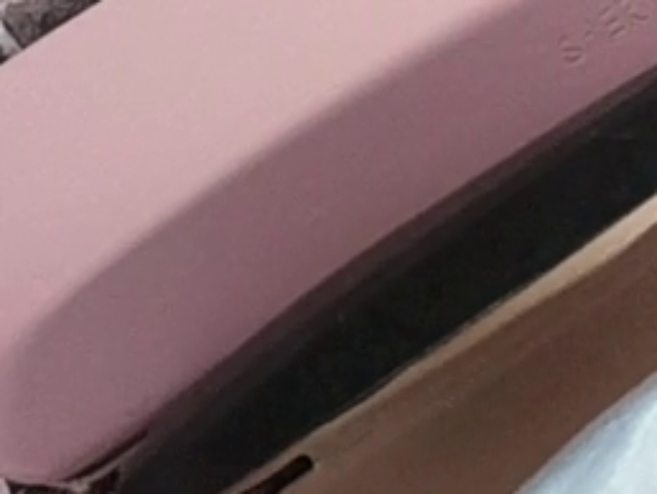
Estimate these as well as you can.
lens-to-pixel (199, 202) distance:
6 inches
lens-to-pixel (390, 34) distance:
6 inches
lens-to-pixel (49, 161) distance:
6 inches
